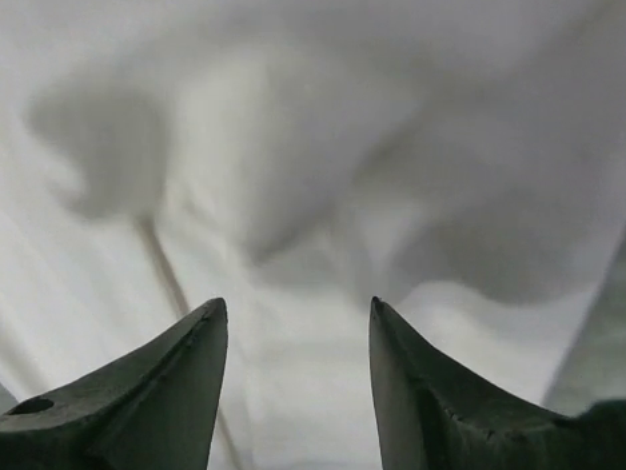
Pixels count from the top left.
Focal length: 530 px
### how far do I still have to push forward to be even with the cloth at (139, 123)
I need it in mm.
38

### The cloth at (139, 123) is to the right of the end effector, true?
No.

